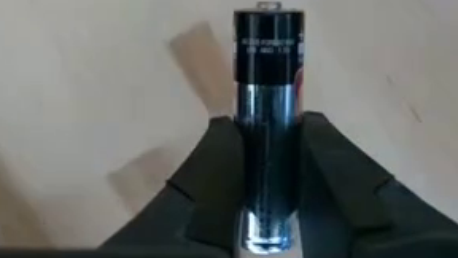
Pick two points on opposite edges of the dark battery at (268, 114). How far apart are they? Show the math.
Actual size: about 4.6 cm
Edge pixels: (268, 5), (268, 252)
Size in pixels = 252 - 5 = 247 px
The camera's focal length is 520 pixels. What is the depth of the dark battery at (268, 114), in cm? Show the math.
Distance = focal length * actual size / size in pixels = 520 * 4.6 / 247 = 9.7 cm
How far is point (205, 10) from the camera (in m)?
0.17
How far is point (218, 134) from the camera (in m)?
0.10
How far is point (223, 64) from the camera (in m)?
0.17
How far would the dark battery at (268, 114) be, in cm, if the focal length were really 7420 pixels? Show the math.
Distance = focal length * actual size / size in pixels = 7420 * 4.6 / 247 = 138.2 cm
